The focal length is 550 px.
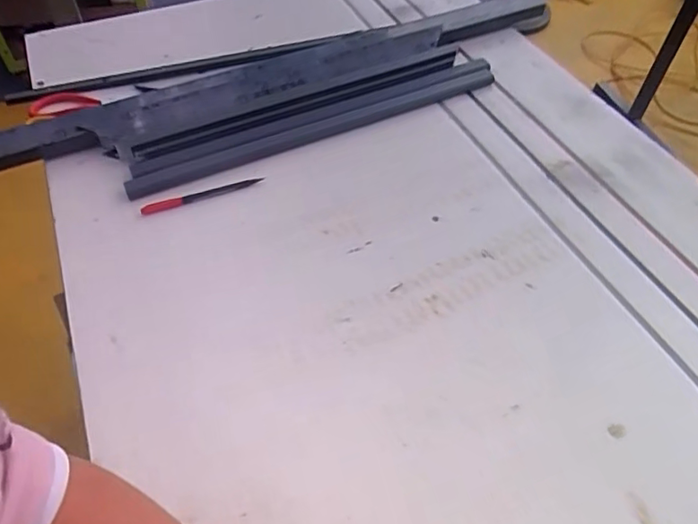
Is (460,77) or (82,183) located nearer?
(82,183)

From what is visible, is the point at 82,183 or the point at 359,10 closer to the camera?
the point at 82,183

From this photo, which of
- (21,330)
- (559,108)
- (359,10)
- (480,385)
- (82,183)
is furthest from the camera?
(21,330)

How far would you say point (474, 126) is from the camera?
808mm

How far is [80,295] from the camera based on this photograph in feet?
1.956

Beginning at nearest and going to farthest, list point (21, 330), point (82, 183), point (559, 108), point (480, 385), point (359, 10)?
point (480, 385) < point (82, 183) < point (559, 108) < point (359, 10) < point (21, 330)

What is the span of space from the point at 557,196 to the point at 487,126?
0.161 metres

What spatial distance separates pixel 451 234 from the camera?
2.200ft

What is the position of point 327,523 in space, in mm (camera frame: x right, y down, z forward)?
(-19, 222, 466)

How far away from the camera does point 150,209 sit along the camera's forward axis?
688 mm

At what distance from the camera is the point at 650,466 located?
0.496m

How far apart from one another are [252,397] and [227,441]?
4.9 centimetres

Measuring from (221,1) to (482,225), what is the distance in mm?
632

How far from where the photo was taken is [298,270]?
0.640 meters

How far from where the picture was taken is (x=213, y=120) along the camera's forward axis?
2.479ft

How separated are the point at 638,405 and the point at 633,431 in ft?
0.087

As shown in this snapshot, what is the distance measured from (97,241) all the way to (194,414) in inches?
10.30

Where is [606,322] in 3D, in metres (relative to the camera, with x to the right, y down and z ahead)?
(0.267, 0.063, 0.567)

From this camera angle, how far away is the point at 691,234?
0.662 meters

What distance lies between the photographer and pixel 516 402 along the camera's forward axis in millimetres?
532

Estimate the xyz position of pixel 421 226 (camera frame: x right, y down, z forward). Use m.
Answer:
(0.089, -0.044, 0.679)

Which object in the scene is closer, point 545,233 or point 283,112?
point 545,233

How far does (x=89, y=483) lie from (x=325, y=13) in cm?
90.8
